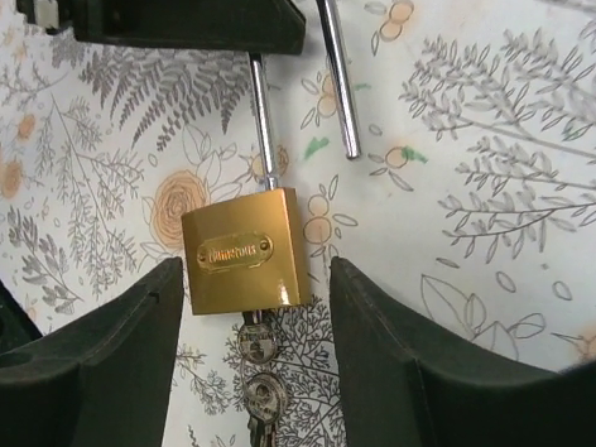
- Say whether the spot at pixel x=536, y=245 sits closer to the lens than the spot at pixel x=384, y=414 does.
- no
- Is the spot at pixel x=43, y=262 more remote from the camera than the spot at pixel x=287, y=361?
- yes
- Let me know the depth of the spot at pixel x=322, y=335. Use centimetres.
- around 19.3 cm
